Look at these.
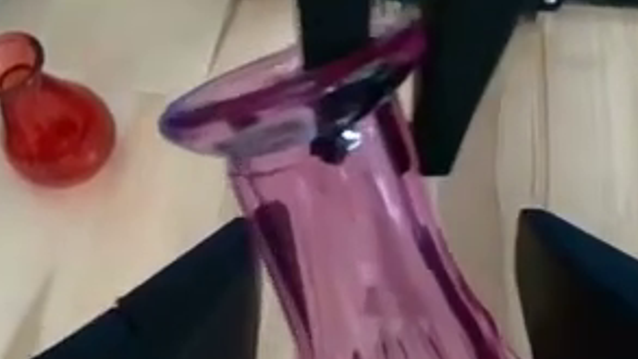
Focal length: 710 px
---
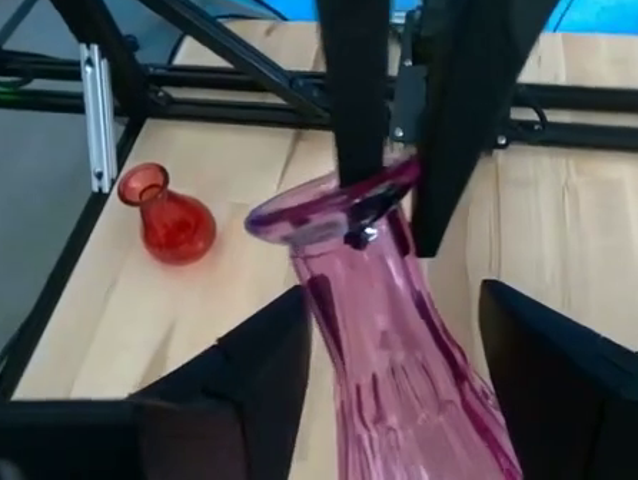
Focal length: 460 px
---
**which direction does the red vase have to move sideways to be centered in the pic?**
right

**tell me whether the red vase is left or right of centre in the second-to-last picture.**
left

